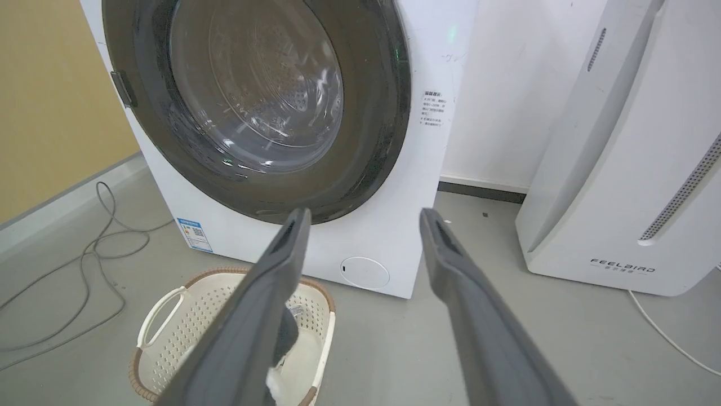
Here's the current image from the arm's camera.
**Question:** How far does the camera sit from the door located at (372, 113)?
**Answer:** 36.9 centimeters

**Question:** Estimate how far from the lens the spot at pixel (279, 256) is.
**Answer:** 8.5 centimeters

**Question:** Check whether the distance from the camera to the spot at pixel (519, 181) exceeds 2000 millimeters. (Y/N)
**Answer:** N

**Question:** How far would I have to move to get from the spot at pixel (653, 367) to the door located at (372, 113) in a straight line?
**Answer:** 77.0 centimeters

